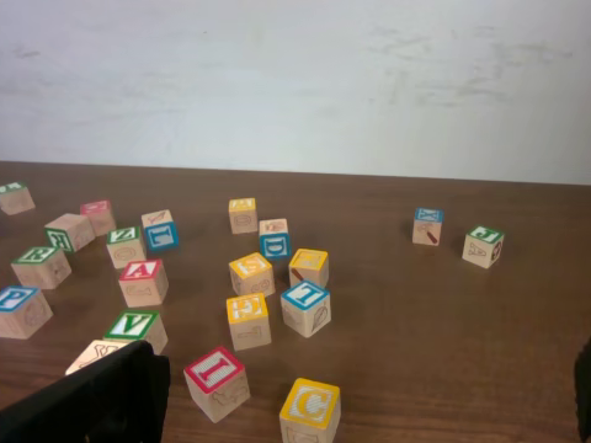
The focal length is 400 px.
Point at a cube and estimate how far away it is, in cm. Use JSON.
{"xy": [217, 383], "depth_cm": 25.6}
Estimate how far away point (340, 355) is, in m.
0.315
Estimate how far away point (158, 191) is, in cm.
57.3
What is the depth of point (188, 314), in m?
0.354
